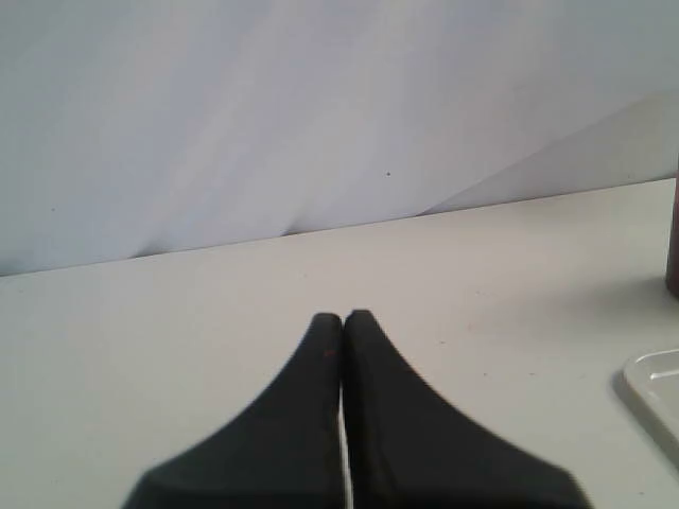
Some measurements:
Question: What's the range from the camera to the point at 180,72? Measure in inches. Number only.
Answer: 22.4

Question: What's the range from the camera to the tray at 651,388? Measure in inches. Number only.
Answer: 13.7

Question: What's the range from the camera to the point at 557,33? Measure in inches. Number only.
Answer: 23.5

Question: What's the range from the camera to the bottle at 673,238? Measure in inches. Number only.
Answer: 17.4

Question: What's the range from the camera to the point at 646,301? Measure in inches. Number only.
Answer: 17.5

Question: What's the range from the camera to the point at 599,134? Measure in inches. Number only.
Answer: 26.1

